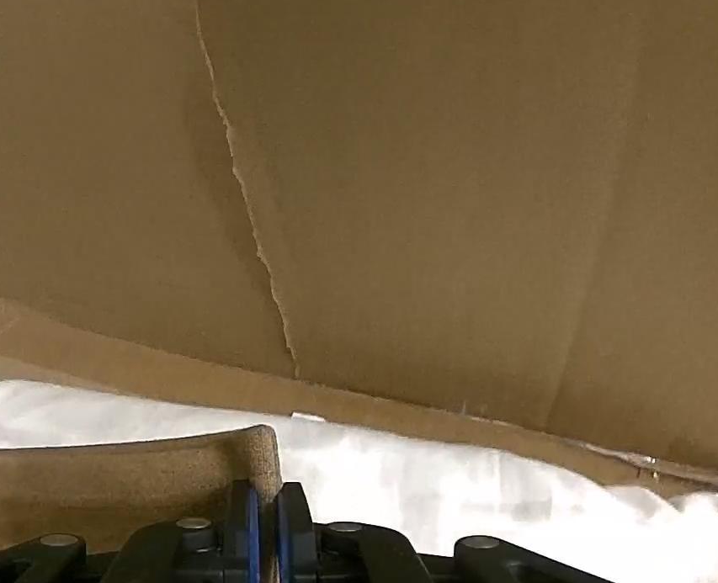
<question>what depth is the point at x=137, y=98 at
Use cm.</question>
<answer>The camera is 23.3 cm from the point at x=137, y=98.</answer>
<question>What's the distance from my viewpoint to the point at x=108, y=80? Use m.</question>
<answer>0.232 m.</answer>
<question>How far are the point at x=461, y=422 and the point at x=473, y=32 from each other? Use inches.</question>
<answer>Best guess: 7.1 in.</answer>
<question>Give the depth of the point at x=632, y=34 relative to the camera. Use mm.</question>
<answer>About 141 mm.</answer>
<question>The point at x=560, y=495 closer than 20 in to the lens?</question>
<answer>yes</answer>
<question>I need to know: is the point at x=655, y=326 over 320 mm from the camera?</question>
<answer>no</answer>
